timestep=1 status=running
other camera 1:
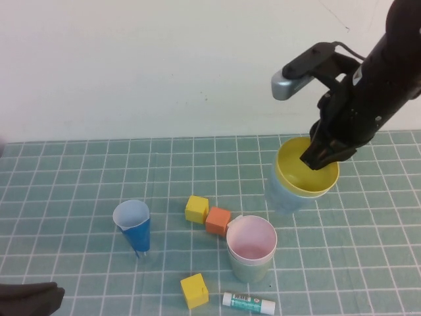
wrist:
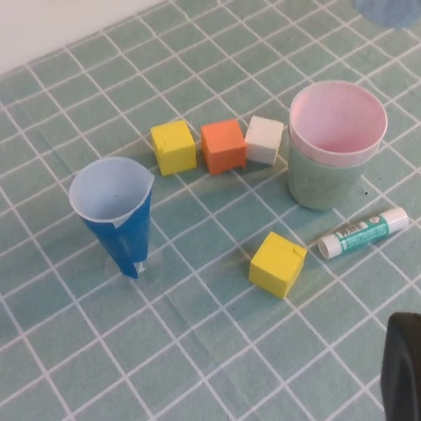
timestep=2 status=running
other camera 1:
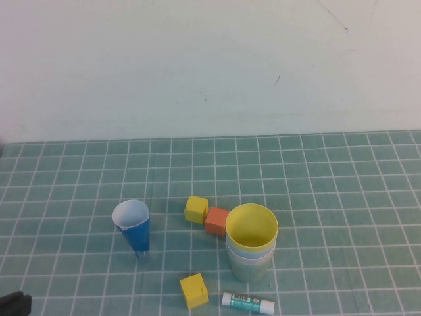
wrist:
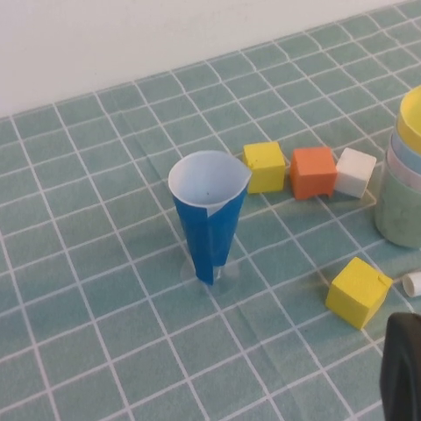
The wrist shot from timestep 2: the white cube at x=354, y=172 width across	3.3 cm
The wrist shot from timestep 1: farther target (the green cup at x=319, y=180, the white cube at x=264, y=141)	the white cube
